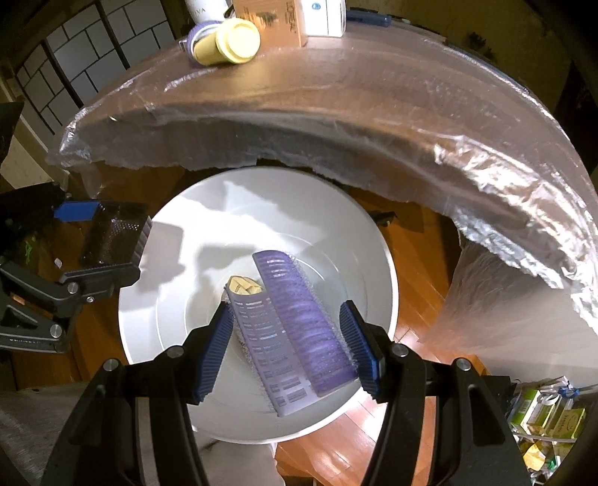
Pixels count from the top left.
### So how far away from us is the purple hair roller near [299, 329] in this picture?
~93 millimeters

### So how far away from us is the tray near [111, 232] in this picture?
~104 millimeters

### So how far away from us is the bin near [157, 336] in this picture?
~202 millimeters

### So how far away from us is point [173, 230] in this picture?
~255 millimeters

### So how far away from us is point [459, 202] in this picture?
~77 millimeters

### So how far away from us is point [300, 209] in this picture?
~286 millimeters

